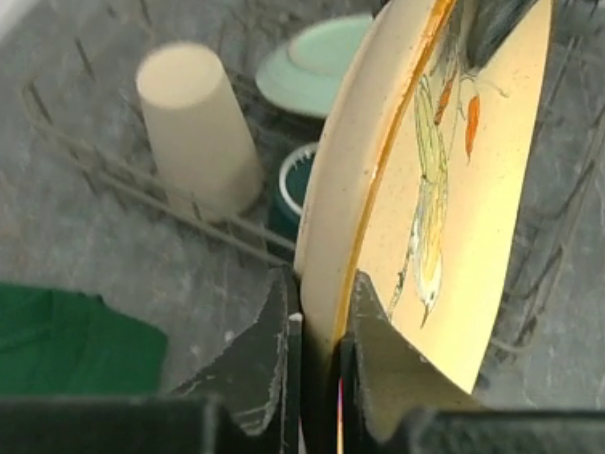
Can you estimate how far pixel column 111, row 175 is from pixel column 389, row 58 (inches)?
Answer: 19.3 inches
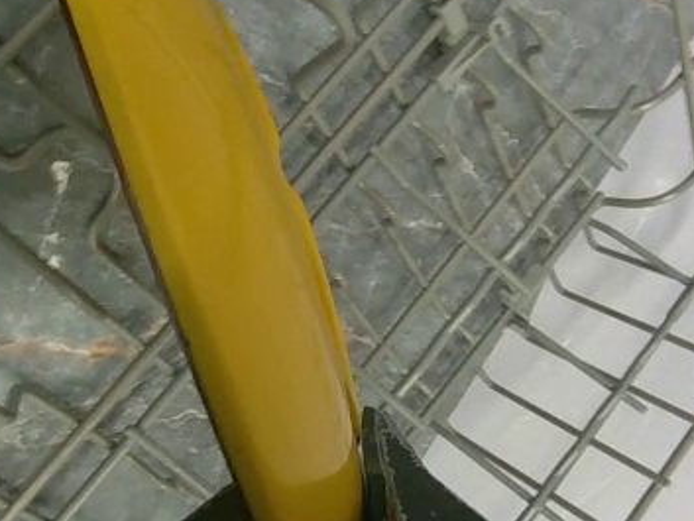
Can you estimate how far pixel column 470, row 286 is from pixel column 553, row 404 (inches)?
Answer: 2.9 inches
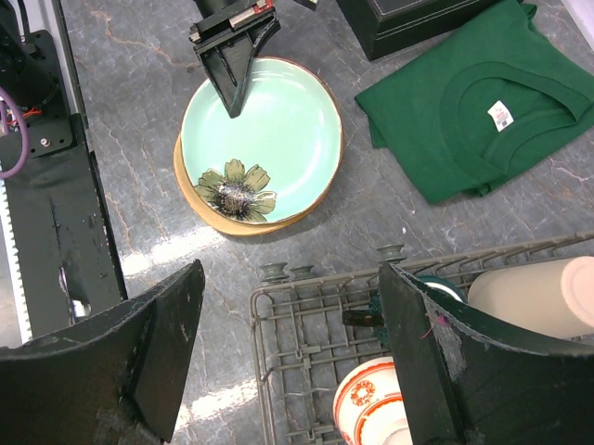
Can you estimate how far pixel column 79, row 92 is from pixel column 84, row 318 (inches)?
Answer: 12.6 inches
